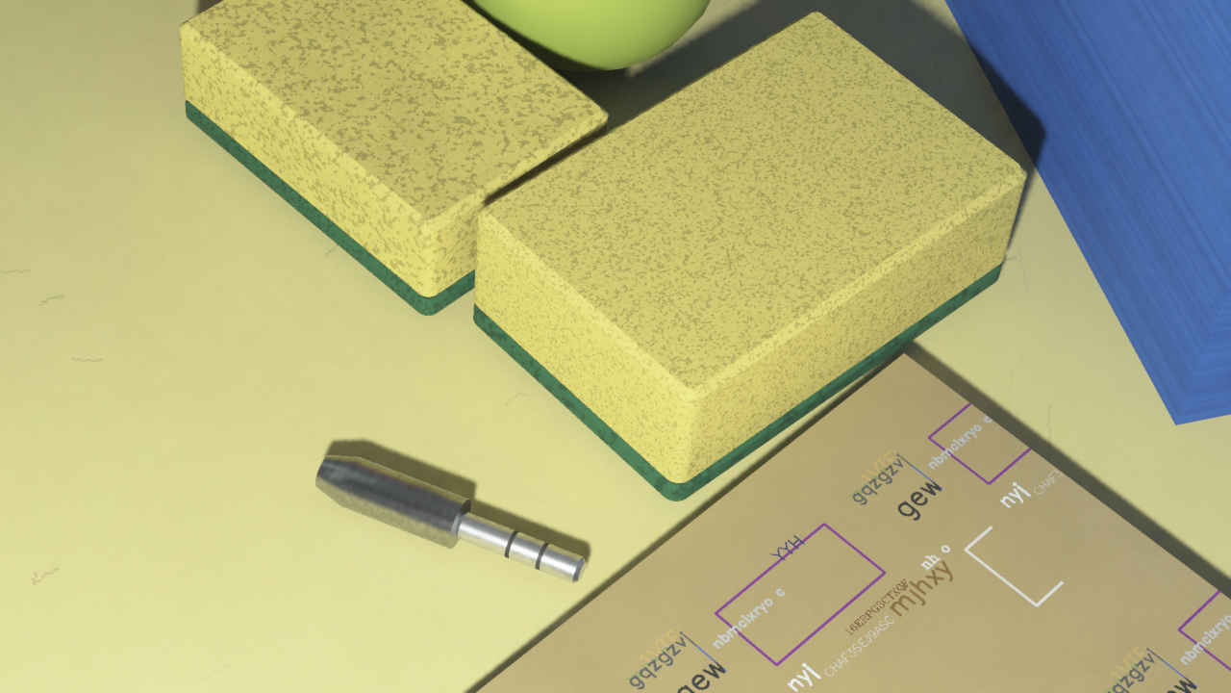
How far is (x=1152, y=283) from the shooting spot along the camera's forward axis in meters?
0.62

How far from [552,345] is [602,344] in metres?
0.02

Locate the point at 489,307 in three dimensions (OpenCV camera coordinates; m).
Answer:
(-0.030, -0.009, 0.613)

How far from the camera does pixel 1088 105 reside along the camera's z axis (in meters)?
0.64

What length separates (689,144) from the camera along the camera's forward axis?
0.61 m

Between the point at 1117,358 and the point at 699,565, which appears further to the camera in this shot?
the point at 1117,358

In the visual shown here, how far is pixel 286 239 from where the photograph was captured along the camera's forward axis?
0.64 meters

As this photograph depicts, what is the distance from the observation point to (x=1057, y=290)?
25.40 inches

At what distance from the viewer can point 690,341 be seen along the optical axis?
0.57 metres

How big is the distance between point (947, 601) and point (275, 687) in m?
0.15

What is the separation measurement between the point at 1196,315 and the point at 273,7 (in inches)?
9.40

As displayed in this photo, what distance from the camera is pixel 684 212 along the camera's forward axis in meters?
0.60

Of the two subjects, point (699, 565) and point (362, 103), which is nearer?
point (699, 565)

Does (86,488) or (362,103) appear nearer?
(86,488)

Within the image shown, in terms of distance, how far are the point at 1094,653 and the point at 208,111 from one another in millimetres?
259

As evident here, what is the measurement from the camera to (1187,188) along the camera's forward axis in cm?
59.2

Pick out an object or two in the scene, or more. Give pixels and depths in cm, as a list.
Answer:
- plug (435, 514): 57.3 cm

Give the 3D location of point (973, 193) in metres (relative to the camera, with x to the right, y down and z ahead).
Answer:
(0.085, -0.036, 0.609)
